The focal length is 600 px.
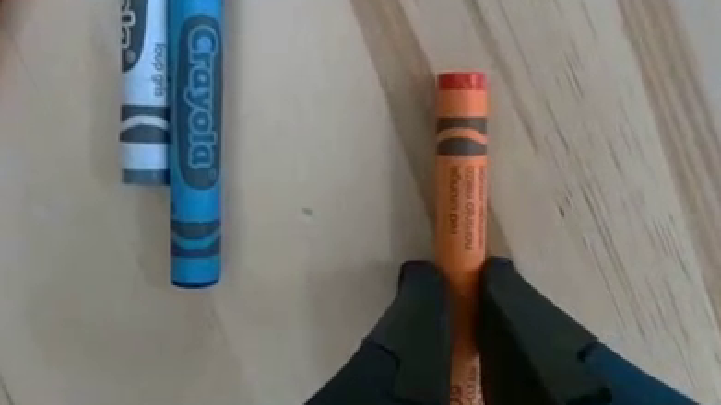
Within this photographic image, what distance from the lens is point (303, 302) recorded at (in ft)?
0.37

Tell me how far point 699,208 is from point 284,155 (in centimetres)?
7.5

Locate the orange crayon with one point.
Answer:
[458, 181]

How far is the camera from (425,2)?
101 mm

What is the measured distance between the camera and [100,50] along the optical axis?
0.11 m

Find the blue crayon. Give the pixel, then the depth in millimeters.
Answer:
(196, 69), 101 millimeters

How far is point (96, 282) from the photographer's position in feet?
0.39

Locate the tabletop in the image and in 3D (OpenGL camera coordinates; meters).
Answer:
[699,98], at (0.059, 0.018, -0.097)

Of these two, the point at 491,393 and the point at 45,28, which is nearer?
the point at 491,393

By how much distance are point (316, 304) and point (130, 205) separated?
0.04 metres

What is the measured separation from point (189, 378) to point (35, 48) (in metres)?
0.07

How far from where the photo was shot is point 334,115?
4.19 inches

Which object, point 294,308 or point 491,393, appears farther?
point 294,308

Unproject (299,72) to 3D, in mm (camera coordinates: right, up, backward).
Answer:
(-10, 23, -106)

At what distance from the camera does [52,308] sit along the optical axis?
4.74 inches

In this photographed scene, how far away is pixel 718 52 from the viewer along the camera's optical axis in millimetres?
96

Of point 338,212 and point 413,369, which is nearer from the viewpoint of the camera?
point 413,369

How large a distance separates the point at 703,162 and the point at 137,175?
0.322 ft

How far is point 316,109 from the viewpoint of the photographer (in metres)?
0.11

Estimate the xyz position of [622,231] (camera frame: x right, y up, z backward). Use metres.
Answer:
(0.047, -0.005, -0.103)
